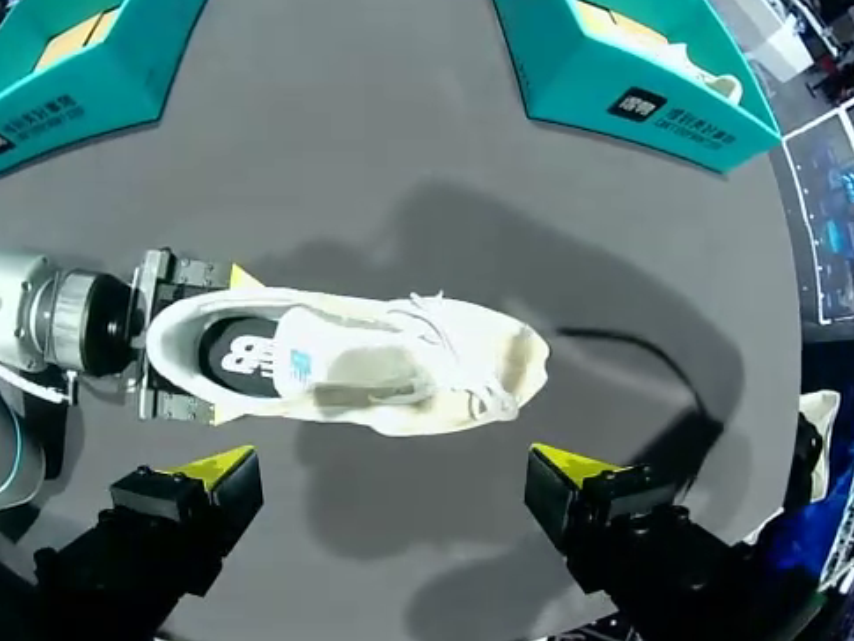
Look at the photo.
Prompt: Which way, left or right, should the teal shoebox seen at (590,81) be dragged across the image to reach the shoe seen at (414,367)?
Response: left

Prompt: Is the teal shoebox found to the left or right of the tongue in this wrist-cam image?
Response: right

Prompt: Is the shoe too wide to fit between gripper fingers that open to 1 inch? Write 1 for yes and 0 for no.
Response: 1

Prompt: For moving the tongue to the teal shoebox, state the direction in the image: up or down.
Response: up

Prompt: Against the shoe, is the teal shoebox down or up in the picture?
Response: up

